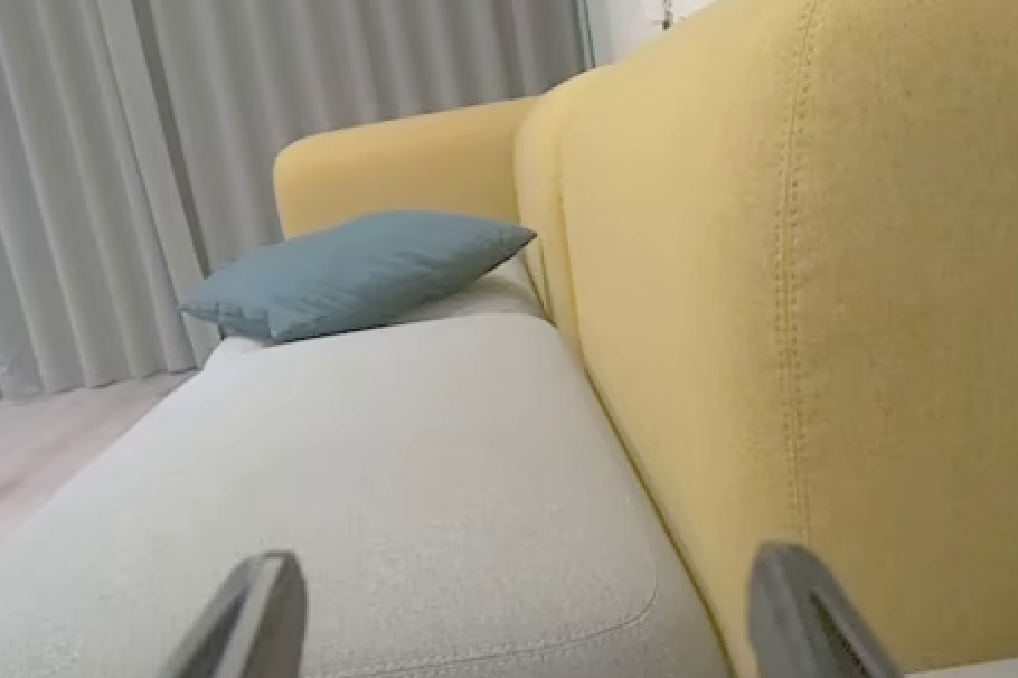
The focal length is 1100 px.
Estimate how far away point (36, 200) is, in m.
3.67
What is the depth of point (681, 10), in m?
2.08
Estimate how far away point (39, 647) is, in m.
0.66
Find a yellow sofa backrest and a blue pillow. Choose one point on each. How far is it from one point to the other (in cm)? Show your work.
Yellow sofa backrest: pixel (951, 202), depth ≈ 48.7 cm
Blue pillow: pixel (336, 280), depth ≈ 170.2 cm
Gap across the image ≈ 50.8 cm
Depth gap = 170.2 − 48.7 = 121.5 cm
Total distance = √(gap across the image² + depth gap²) = √(50.8² + 121.5²) = 131.7 cm
